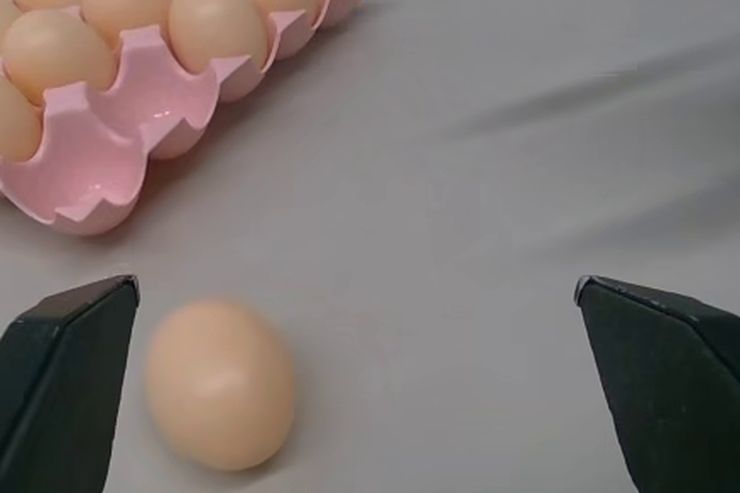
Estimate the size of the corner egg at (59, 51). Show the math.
True span ≈ 3.9 cm
Endpoints: (4, 64), (103, 41)
Span in the image = √((103 - 4)² + (64 - 41)²) = 102 px
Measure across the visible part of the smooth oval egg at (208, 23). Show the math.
True span ≈ 3.8 cm
Endpoints: (169, 26), (262, 21)
Span in the image = √((262 - 169)² + (26 - 21)²) = 93 px
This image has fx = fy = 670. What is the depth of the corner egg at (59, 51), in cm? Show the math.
Depth = focal length × true span / span in the image = 670 × 3.9 / 102 = 25.6 cm
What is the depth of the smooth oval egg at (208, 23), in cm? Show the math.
Depth = focal length × true span / span in the image = 670 × 3.8 / 93 = 27.4 cm
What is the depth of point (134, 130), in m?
0.26
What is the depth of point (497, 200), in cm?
24.9
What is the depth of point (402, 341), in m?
0.20
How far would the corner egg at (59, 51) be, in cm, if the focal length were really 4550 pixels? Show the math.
Depth = focal length × true span / span in the image = 4550 × 3.9 / 102 = 174.0 cm
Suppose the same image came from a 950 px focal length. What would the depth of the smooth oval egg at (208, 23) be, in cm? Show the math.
Depth = focal length × true span / span in the image = 950 × 3.8 / 93 = 38.8 cm
